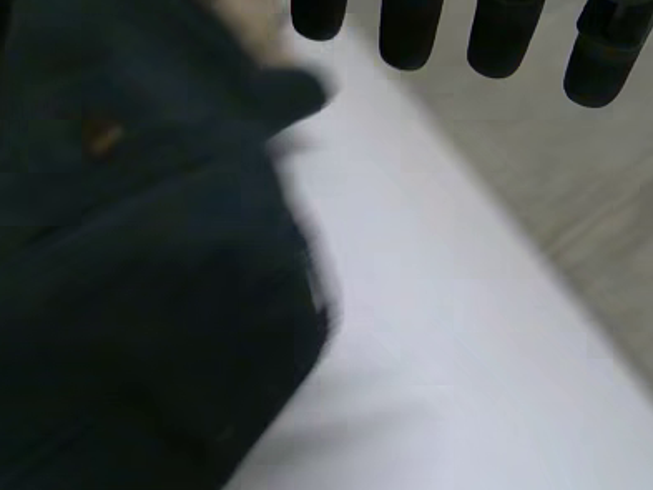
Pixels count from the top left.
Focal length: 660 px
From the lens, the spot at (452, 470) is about 42.3 centimeters away.
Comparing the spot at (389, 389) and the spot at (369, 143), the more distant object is the spot at (369, 143).
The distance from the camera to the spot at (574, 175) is 65.1 centimeters.
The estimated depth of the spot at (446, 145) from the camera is 72.6 centimeters.
